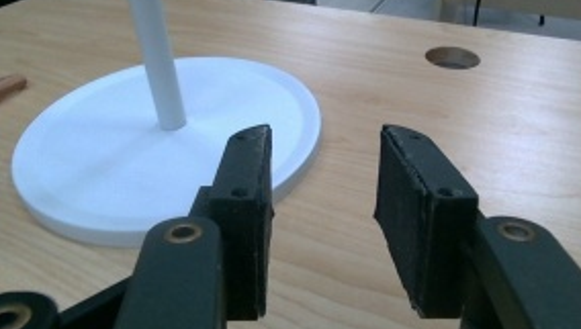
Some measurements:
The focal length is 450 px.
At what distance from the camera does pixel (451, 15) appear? 59.4 in
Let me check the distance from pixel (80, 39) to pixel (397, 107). 13.5 in
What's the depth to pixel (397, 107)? 13.4 in
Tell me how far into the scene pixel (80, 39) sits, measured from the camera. 18.5 in
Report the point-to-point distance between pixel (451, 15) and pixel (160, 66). 57.3 in
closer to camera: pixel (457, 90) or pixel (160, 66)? Pixel (160, 66)
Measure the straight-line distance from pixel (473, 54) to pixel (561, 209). 8.1 in
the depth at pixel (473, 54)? 16.1 in
